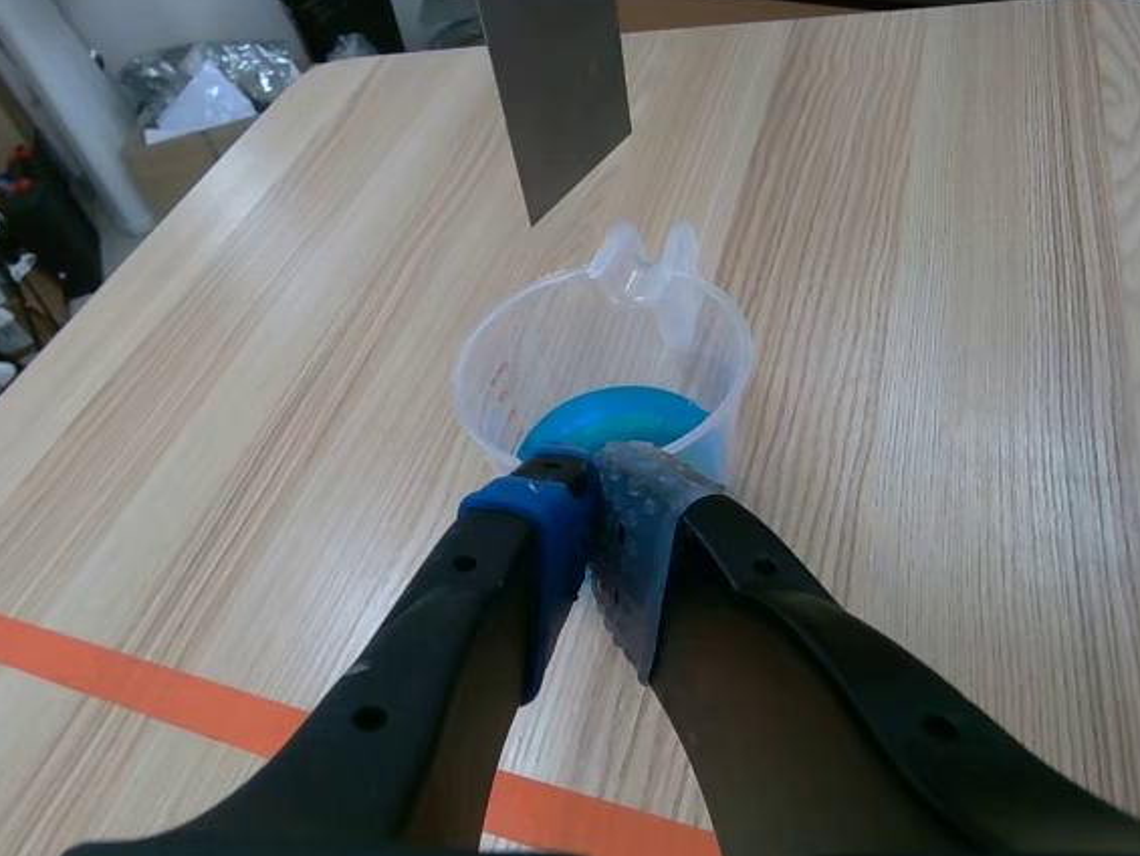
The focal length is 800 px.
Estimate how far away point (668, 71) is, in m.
0.53
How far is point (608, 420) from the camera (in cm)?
29.4
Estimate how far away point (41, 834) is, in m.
0.28
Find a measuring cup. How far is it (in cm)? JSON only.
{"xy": [622, 348], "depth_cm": 29.3}
